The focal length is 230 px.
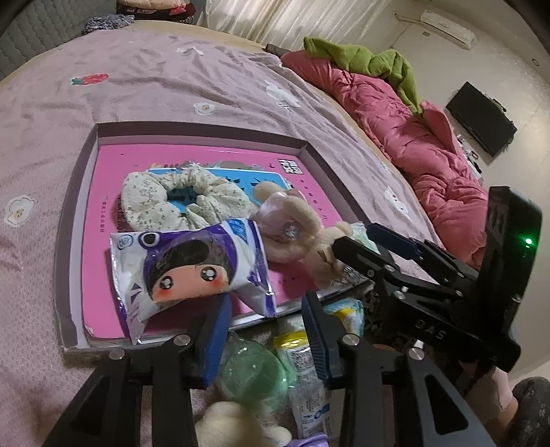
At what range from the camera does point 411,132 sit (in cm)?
71.6

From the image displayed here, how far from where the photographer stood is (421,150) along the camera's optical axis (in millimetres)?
659

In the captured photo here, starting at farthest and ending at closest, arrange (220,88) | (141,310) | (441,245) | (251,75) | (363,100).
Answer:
(363,100) → (251,75) → (441,245) → (220,88) → (141,310)

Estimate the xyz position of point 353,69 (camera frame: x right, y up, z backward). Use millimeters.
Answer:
(359, 711, -806)

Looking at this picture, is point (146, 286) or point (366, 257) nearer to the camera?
point (146, 286)

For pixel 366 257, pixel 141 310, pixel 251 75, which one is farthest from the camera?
pixel 251 75

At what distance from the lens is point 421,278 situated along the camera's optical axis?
31.0cm

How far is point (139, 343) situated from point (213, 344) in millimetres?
59

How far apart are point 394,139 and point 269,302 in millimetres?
828

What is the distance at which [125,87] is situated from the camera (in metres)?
0.258

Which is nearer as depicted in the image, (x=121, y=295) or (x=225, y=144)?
(x=121, y=295)

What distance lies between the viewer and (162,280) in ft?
0.345

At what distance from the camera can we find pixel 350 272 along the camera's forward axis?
0.591 feet

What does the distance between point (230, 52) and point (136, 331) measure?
834mm

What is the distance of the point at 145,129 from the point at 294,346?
0.256 metres

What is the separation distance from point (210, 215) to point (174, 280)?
70 mm

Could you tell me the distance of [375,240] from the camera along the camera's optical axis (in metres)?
0.213

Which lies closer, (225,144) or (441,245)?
(225,144)

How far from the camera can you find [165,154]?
222mm

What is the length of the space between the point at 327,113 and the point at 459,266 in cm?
53.0

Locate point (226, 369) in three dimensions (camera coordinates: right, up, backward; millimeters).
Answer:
(-25, -75, -96)

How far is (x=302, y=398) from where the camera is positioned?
11.2cm

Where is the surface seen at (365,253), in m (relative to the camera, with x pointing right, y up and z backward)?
(0.064, -0.020, -0.148)
